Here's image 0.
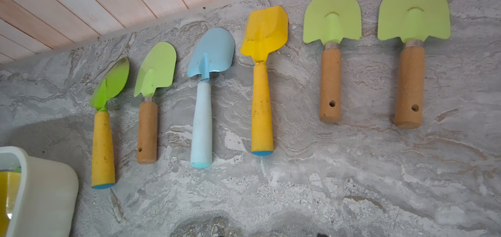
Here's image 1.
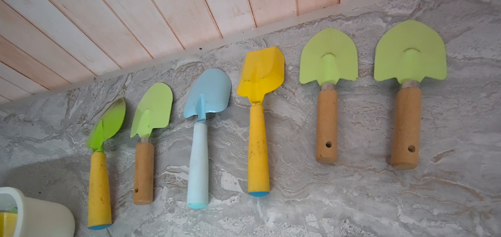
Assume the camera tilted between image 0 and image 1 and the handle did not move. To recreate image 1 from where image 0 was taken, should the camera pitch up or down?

up

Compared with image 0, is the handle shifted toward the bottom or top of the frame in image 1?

bottom

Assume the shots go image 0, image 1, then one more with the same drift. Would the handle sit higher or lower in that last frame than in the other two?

lower

